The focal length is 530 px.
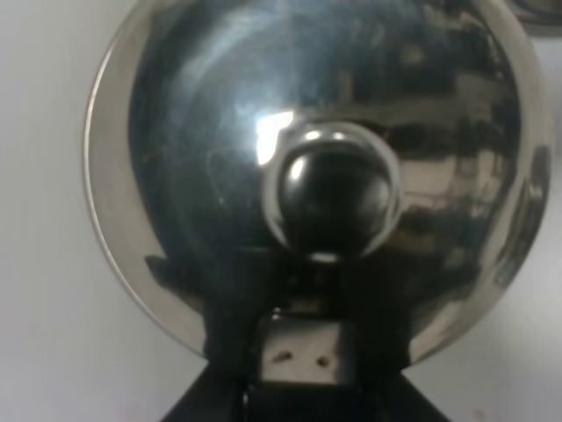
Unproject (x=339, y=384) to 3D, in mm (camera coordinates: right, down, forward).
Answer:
(9, 27, 86)

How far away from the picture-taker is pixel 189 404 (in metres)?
0.086

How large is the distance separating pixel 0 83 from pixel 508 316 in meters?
0.216

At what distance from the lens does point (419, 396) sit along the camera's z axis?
0.090m

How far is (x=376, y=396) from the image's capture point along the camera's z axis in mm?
89

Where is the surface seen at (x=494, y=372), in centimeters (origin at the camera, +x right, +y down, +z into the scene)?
(6.5, 4.9, 16.6)

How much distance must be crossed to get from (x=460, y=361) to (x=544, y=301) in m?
0.035

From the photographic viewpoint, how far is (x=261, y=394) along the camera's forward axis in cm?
8.4

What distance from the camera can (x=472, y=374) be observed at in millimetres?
171

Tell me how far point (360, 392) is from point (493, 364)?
0.094 metres

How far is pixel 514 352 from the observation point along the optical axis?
0.162 m

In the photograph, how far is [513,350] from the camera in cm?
16.2

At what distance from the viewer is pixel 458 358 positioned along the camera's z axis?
17.4 centimetres

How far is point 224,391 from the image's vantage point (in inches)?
3.53

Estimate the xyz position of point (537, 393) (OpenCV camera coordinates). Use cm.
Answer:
(7.4, 5.2, 15.7)
